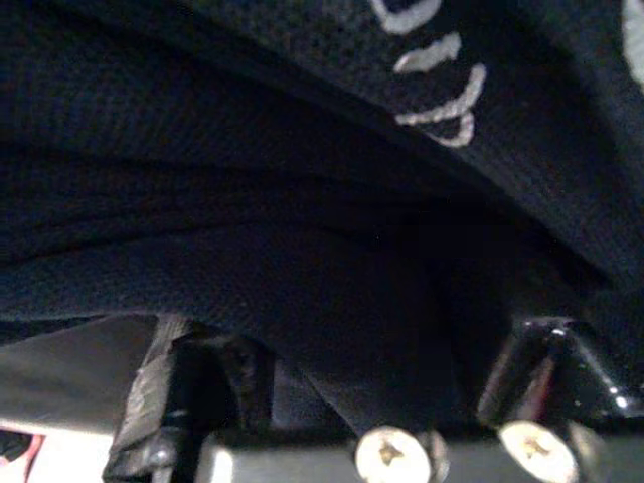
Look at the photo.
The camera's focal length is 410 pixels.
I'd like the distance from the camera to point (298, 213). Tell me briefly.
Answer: It's 60mm away.
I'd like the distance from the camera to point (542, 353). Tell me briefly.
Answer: It's 58mm away.
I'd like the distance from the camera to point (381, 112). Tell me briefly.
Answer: It's 53mm away.
